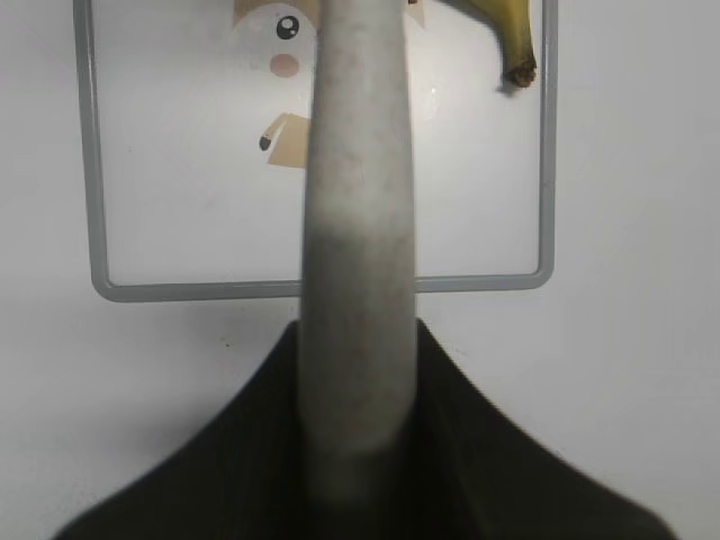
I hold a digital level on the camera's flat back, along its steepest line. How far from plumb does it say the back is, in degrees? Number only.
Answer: 81
